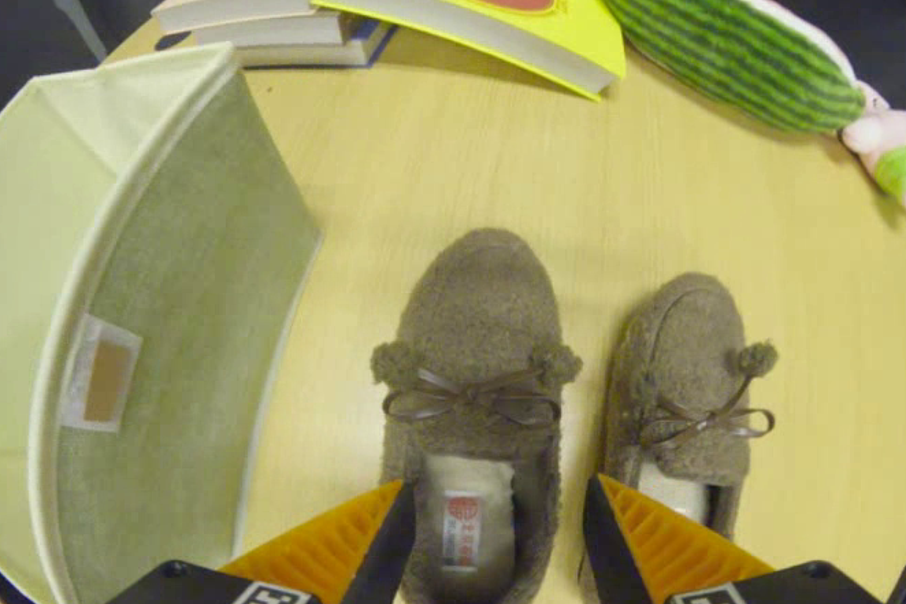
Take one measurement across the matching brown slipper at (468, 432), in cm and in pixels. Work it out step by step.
Actual size: about 7.3 cm
Endpoints: (385, 440), (557, 425)
Apparent size = sqrt((557 - 385)^2 + (440 - 425)^2) = 173 px
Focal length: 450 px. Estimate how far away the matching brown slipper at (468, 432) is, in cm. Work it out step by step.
Distance from the camera = focal length * actual size / apparent size = 450 * 7.3 / 173 = 19.0 cm
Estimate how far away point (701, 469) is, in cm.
18.4
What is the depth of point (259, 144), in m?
0.161
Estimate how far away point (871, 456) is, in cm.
27.3
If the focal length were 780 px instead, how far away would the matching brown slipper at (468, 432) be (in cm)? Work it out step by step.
Distance from the camera = focal length * actual size / apparent size = 780 * 7.3 / 173 = 32.9 cm
